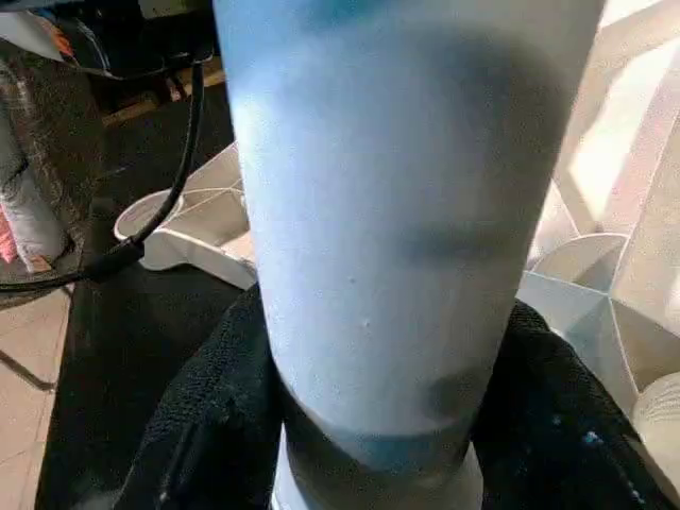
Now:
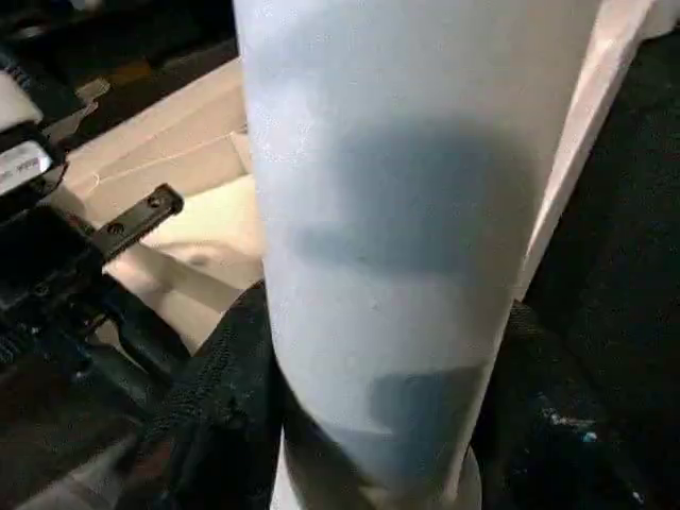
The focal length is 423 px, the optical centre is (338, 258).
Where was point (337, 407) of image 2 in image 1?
moved
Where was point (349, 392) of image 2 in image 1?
moved
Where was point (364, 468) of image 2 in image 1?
moved
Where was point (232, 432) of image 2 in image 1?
on the gripper
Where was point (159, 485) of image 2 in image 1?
on the gripper
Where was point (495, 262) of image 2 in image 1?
on the gripper
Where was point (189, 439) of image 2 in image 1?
on the gripper
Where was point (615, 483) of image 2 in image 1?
on the gripper
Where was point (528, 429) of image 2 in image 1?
on the gripper
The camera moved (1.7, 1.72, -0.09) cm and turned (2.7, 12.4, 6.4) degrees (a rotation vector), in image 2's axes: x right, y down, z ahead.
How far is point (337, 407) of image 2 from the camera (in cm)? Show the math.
In image 1: it moved, so can't triangulate
Estimated depth ≈ 6.5 cm
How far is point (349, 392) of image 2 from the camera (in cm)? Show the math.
In image 1: it moved, so can't triangulate
Estimated depth ≈ 6.3 cm
